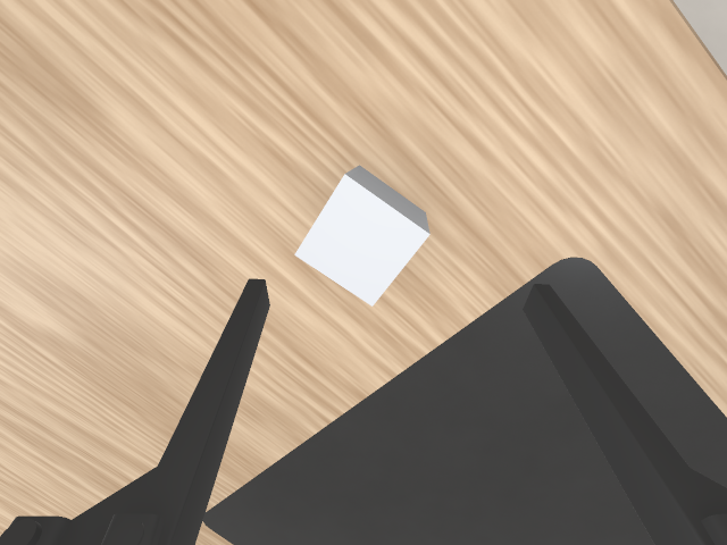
What is the depth value of point (688, 70)?

13.3 cm

What distance separates point (245, 154) from the cube at (365, 235)?

8.1 cm

Depth to the cube at (365, 235), please.

13.4 cm

how far away is point (245, 154) from the camera in this shot

16.7 cm

Along the viewing direction, how far away is point (94, 352)?

23.2 cm

Between point (556, 148) and point (25, 200), which is at greater depth?

point (25, 200)

